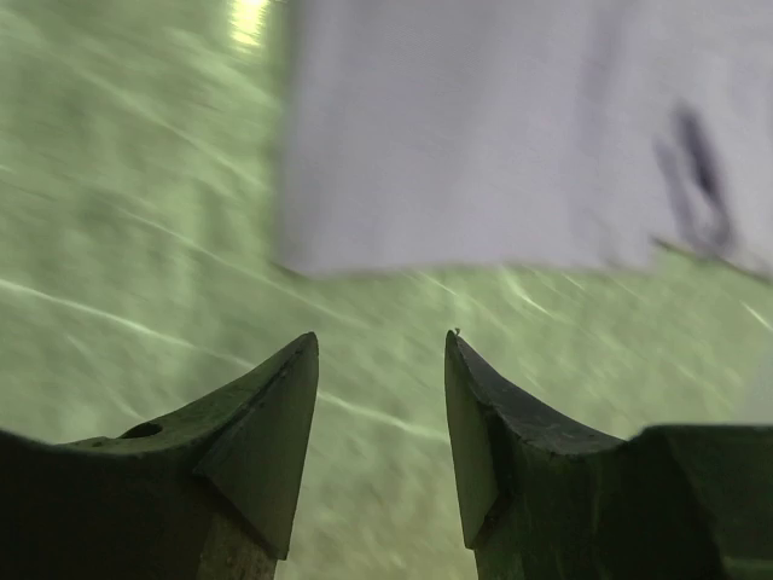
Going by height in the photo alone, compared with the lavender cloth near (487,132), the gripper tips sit lower.
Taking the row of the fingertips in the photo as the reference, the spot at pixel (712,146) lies above it.
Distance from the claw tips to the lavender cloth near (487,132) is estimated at 5.6 inches.
